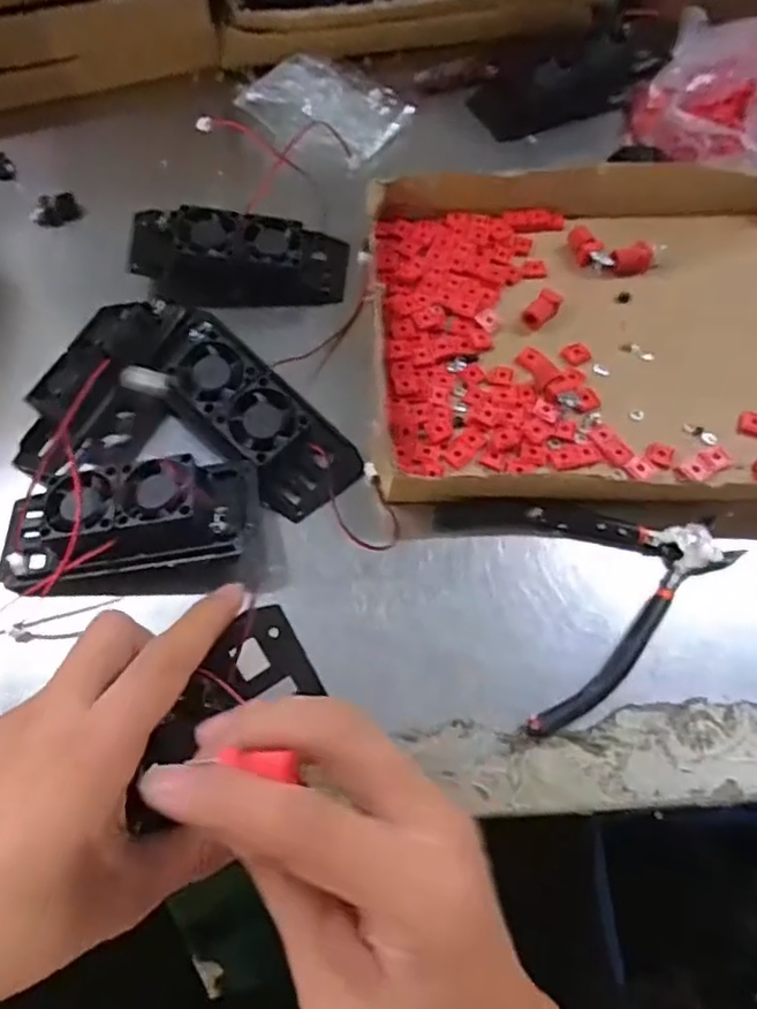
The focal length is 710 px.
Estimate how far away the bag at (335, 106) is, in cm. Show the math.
Opposite edges: (248, 84), (394, 140)
Actual size across the line of sight ~ 11.8 cm
Size in the image = sqrt((394 - 248)**2 + (140 - 84)**2) = 156 px
Distance = focal length * actual size / size in the image = 710 * 11.8 / 156 = 53.7 cm
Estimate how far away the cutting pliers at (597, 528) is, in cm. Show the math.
Opposite edges: (432, 525), (709, 525)
Actual size across the line of sight ~ 13.8 cm
Size in the image = 709 - 432 = 277 px
Distance = focal length * actual size / size in the image = 710 * 13.8 / 277 = 35.4 cm
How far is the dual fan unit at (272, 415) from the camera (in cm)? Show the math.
Opposite edges: (173, 332), (339, 497)
Actual size across the line of sight ~ 13.0 cm
Size in the image = sqrt((339 - 173)**2 + (497 - 332)**2) = 234 px
Distance = focal length * actual size / size in the image = 710 * 13.0 / 234 = 39.4 cm
